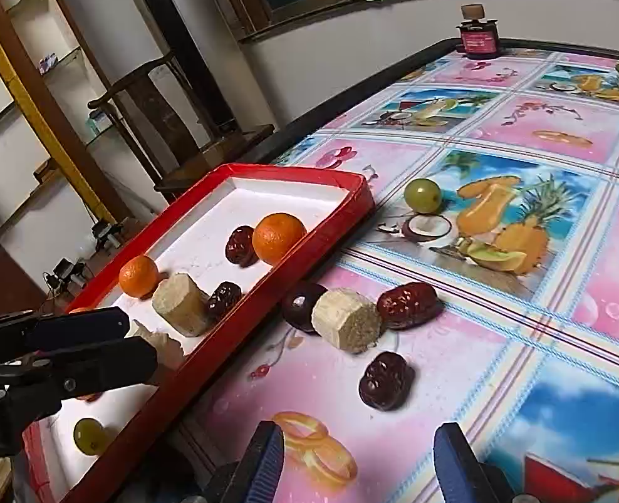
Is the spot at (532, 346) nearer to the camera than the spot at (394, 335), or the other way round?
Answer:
spot at (532, 346)
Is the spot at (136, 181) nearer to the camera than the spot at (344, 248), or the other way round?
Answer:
spot at (344, 248)
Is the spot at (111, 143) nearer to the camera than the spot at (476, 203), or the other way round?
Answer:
spot at (476, 203)
